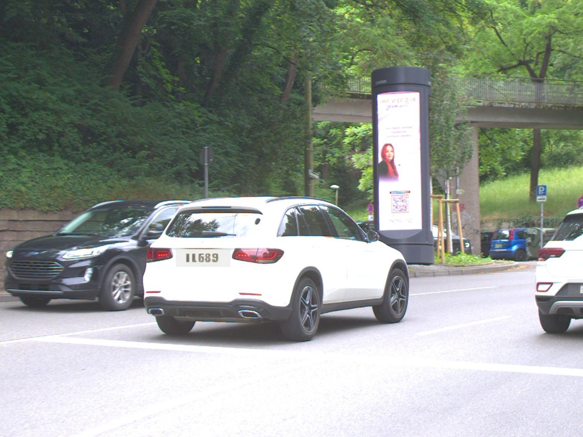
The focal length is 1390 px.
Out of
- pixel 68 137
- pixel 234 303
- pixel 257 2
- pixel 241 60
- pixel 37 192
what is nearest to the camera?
pixel 234 303

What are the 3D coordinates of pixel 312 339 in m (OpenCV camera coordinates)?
(0.24, 1.39, 16.08)

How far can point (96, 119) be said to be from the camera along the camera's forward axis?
29514mm

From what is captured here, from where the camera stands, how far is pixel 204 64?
3600 cm

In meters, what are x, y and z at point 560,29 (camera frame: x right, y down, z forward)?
(12.62, -8.84, 65.65)

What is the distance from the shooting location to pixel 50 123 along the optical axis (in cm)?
2836

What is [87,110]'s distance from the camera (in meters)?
29.3

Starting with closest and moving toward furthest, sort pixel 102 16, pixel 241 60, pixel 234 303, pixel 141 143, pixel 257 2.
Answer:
1. pixel 234 303
2. pixel 141 143
3. pixel 102 16
4. pixel 257 2
5. pixel 241 60

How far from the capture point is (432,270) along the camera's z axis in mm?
31892

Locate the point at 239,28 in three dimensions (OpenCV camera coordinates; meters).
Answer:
(-1.37, -4.99, 36.68)

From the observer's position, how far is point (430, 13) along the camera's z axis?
34814mm

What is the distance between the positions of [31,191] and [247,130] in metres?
12.2

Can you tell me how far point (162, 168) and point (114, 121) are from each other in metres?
1.70

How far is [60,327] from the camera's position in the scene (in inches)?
680

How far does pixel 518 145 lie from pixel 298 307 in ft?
212

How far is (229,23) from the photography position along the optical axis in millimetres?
36669

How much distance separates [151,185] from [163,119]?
281 centimetres

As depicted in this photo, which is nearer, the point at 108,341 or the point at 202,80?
the point at 108,341

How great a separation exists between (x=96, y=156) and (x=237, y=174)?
5.54 meters

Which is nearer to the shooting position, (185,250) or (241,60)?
(185,250)

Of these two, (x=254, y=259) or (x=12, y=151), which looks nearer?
(x=254, y=259)

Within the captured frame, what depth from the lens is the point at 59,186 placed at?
90.4 ft

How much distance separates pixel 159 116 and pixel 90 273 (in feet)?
37.5
